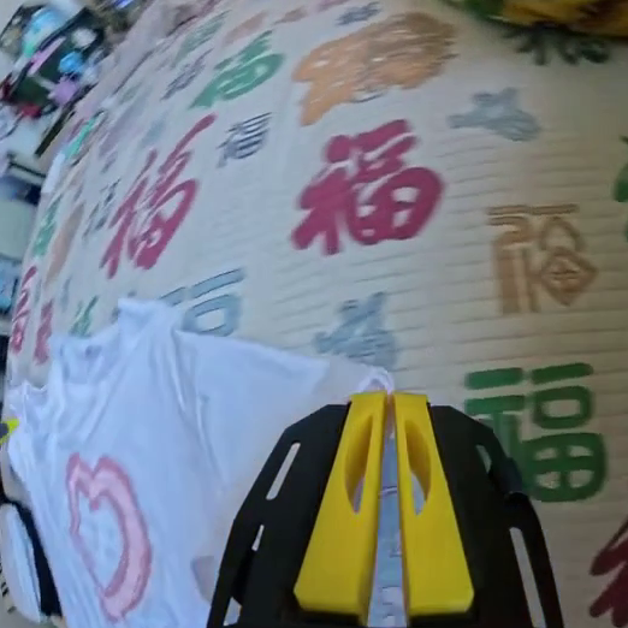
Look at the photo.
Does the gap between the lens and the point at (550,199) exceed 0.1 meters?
yes

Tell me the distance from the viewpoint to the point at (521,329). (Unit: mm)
165 millimeters

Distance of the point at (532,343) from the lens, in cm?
16.0 centimeters

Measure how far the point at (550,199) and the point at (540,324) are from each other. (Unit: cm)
8.3 centimeters

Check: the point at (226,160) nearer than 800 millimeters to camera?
yes

